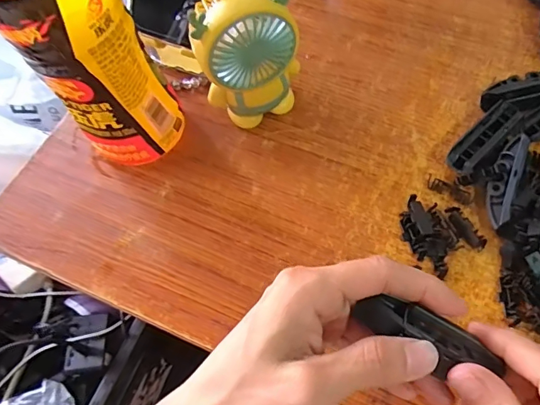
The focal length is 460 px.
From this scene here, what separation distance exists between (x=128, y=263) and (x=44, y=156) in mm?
120

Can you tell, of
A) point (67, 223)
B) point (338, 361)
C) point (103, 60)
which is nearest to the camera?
point (338, 361)

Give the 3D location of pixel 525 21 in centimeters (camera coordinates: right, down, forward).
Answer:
(22.3, -15.8, 37.4)

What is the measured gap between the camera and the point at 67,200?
368 mm

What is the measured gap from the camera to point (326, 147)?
350 mm

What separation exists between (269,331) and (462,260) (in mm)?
170

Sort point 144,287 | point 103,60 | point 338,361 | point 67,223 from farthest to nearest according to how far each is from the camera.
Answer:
point 67,223 > point 144,287 > point 103,60 > point 338,361

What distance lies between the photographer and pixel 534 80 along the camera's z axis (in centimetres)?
32.7

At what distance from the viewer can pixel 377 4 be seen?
41.5cm

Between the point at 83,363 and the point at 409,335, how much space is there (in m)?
0.51

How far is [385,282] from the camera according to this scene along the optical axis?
191 mm

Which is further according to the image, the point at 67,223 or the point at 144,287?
the point at 67,223

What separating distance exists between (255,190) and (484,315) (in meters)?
0.18

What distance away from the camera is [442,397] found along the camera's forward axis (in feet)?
0.67

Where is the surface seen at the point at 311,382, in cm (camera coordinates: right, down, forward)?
(1.6, 6.6, 16.8)

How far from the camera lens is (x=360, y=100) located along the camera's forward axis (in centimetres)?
36.7

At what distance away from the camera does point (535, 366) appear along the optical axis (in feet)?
0.57

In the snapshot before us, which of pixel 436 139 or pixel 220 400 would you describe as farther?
pixel 436 139

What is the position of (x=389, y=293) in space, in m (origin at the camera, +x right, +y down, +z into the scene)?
(0.052, 0.039, 0.193)

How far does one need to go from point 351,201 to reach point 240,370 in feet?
0.57

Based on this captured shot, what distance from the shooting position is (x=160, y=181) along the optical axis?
1.183ft

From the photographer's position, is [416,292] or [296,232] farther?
[296,232]

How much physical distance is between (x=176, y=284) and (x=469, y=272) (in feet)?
0.64
